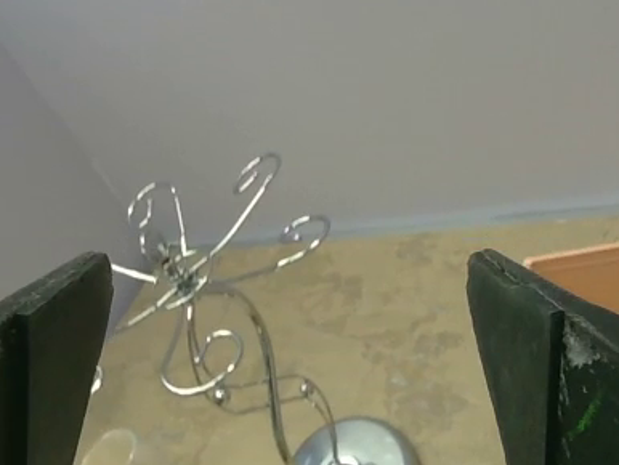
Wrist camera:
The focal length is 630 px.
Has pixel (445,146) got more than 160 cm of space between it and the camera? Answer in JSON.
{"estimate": false}
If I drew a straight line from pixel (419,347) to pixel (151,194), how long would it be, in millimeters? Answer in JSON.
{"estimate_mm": 572}
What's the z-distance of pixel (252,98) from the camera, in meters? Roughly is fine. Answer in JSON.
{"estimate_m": 0.87}
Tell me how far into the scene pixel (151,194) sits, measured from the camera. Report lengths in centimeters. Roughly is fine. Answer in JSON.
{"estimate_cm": 110}
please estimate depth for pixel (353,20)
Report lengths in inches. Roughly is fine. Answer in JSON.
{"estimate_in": 29}
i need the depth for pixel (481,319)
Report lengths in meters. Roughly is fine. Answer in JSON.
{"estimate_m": 0.14}
